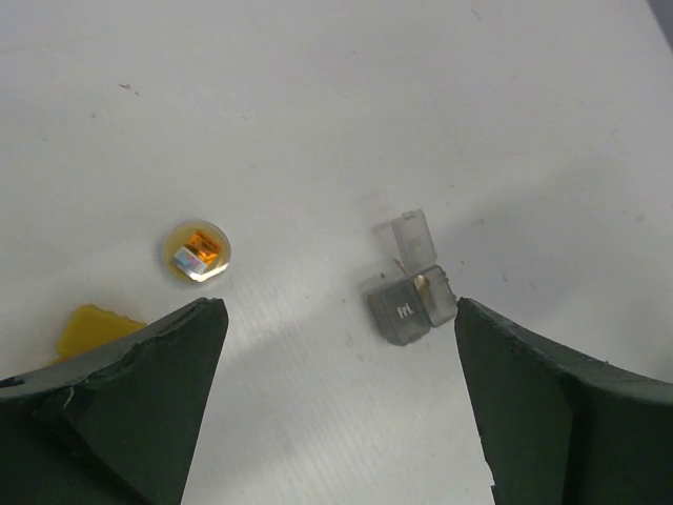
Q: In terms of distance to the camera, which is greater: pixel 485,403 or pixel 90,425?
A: Pixel 485,403
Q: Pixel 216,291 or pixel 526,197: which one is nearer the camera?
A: Pixel 216,291
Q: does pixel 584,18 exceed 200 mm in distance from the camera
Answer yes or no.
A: Yes
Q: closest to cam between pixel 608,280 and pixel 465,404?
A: Pixel 465,404
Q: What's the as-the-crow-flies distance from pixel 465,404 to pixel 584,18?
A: Roughly 437 mm
